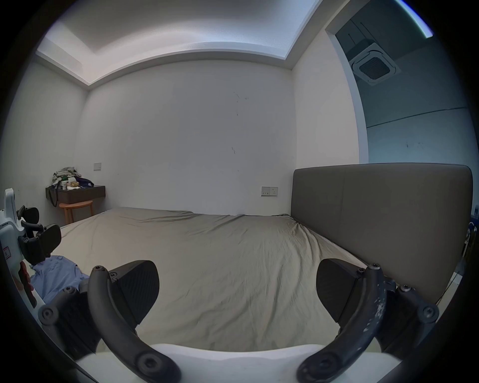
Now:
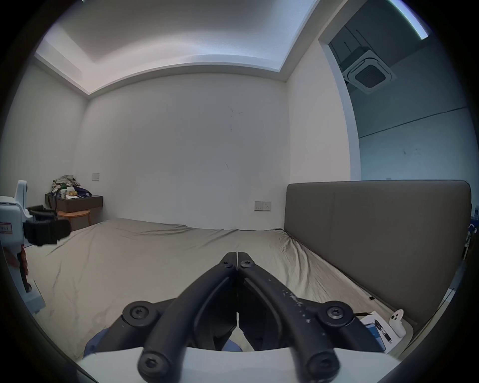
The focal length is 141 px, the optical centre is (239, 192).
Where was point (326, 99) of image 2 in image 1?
[333, 87]
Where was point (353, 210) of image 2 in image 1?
[362, 192]
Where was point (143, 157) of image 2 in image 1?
[147, 144]
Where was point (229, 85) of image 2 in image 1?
[234, 71]
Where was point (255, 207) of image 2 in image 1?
[262, 193]
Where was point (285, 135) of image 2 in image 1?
[291, 122]
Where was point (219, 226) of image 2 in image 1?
[225, 212]
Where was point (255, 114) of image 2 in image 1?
[261, 100]
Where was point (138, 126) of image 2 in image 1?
[141, 113]
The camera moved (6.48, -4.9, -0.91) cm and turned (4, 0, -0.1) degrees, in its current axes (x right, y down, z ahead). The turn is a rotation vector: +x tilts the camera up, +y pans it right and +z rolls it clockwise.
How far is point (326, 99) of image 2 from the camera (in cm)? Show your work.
In image 1: (333, 87)
Lens distortion: too large to triangulate
Estimated depth ≈ 78.2 cm
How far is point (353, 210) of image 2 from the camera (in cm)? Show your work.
In image 1: (362, 192)
Lens distortion: too large to triangulate
Estimated depth ≈ 54.8 cm
